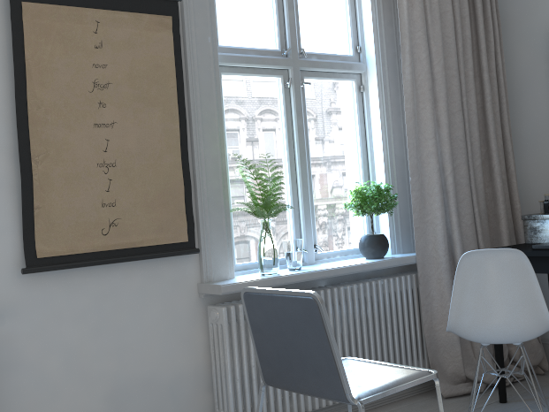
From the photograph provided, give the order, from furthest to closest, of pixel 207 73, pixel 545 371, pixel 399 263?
pixel 545 371, pixel 399 263, pixel 207 73

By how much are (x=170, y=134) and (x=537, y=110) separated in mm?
2272

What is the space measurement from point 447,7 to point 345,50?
60 cm

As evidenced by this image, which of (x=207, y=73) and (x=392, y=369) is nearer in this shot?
(x=392, y=369)

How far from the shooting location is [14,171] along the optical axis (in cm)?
298

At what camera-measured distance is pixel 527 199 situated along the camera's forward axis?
459 cm

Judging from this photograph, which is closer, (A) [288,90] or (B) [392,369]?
(B) [392,369]

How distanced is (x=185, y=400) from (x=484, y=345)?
4.32 feet

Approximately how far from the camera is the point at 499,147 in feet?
14.6

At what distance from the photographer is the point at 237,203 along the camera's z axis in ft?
12.4

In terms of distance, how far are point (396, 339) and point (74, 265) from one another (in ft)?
5.76

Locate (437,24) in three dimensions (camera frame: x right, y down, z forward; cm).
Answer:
(87, -97, 416)

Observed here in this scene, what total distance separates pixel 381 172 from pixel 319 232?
1.63 feet

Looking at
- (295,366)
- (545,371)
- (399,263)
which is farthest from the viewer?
(545,371)

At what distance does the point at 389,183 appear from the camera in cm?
425

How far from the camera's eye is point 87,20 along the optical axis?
314 cm

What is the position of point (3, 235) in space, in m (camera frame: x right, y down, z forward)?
(-1.02, 0.11, 2.94)

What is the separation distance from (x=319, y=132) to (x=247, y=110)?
0.47m

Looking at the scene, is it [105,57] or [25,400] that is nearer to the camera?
[25,400]

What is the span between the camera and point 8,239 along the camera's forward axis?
2954mm

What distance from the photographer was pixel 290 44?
3.96 meters

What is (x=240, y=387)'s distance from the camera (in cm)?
341

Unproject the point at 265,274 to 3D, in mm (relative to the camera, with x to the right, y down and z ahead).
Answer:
(-41, 312, 3588)
